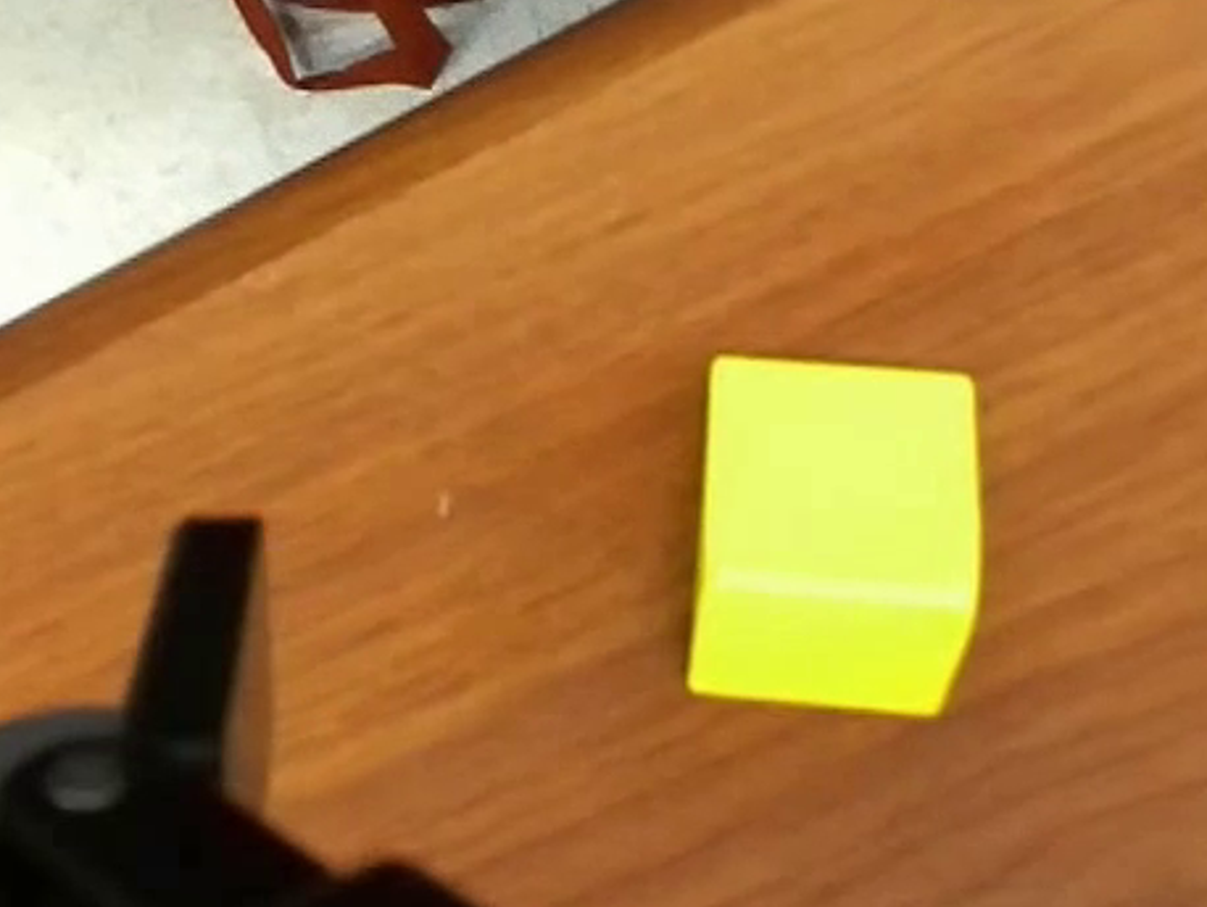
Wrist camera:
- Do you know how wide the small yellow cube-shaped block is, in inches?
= 1.1
